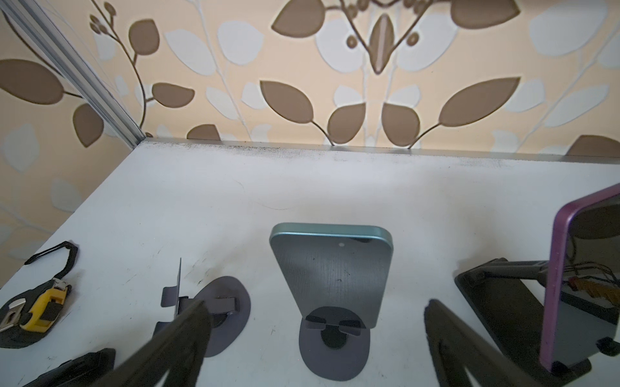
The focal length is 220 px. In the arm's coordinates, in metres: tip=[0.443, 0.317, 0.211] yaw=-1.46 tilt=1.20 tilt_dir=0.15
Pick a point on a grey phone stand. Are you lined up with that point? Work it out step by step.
Grey phone stand: at (332, 355)
Going straight down, the gripper lands at: (332, 361)
Error right in the image ~ 0.000 m
Error up in the image ~ 0.005 m
Image right, in the arm's axes = (cos(yaw), sin(yaw)) = (cos(-1.46), sin(-1.46)) = (0.111, -0.994)
Image up, in the arm's axes = (-sin(yaw), cos(yaw)) = (0.994, 0.111)
Move = error right * image right + error up * image up = 0.000 * (0.111, -0.994) + 0.005 * (0.994, 0.111) = (0.005, 0.001) m
Goal = tip + move = (0.443, 0.317) + (0.005, 0.001) = (0.448, 0.318) m
Length of the move = sqrt(0.005**2 + 0.001**2) = 0.005 m
Lined up (within 0.02 m)? 0.005 < 0.02, so yes
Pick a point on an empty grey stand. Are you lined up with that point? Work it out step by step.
Empty grey stand: at (221, 302)
Going straight down, the gripper lands at: (332, 361)
Error right in the image ~ -0.134 m
Error up in the image ~ 0.054 m
Image right, in the arm's axes = (cos(yaw), sin(yaw)) = (cos(-1.46), sin(-1.46)) = (0.111, -0.994)
Image up, in the arm's axes = (-sin(yaw), cos(yaw)) = (0.994, 0.111)
Move = error right * image right + error up * image up = -0.134 * (0.111, -0.994) + 0.054 * (0.994, 0.111) = (0.039, 0.139) m
Goal = tip + move = (0.443, 0.317) + (0.039, 0.139) = (0.482, 0.456) m
Length of the move = sqrt(0.039**2 + 0.139**2) = 0.144 m
Lined up (within 0.02 m)? 0.144 >= 0.02, so no
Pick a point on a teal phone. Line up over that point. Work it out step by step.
Teal phone: at (332, 268)
Going straight down, the gripper lands at: (332, 361)
Error right in the image ~ 0.007 m
Error up in the image ~ 0.030 m
Image right, in the arm's axes = (cos(yaw), sin(yaw)) = (cos(-1.46), sin(-1.46)) = (0.111, -0.994)
Image up, in the arm's axes = (-sin(yaw), cos(yaw)) = (0.994, 0.111)
Move = error right * image right + error up * image up = 0.007 * (0.111, -0.994) + 0.030 * (0.994, 0.111) = (0.031, -0.004) m
Goal = tip + move = (0.443, 0.317) + (0.031, -0.004) = (0.474, 0.313) m
Length of the move = sqrt(0.031**2 + (-0.004)**2) = 0.031 m
Lined up before the move (within 0.02 m)? 0.031 >= 0.02, so no
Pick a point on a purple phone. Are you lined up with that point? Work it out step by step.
Purple phone: at (563, 284)
Going straight down, the gripper lands at: (332, 361)
Error right in the image ~ 0.171 m
Error up in the image ~ 0.027 m
Image right, in the arm's axes = (cos(yaw), sin(yaw)) = (cos(-1.46), sin(-1.46)) = (0.111, -0.994)
Image up, in the arm's axes = (-sin(yaw), cos(yaw)) = (0.994, 0.111)
Move = error right * image right + error up * image up = 0.171 * (0.111, -0.994) + 0.027 * (0.994, 0.111) = (0.046, -0.167) m
Goal = tip + move = (0.443, 0.317) + (0.046, -0.167) = (0.489, 0.150) m
Length of the move = sqrt(0.046**2 + (-0.167)**2) = 0.173 m
Lined up (within 0.02 m)? 0.173 >= 0.02, so no
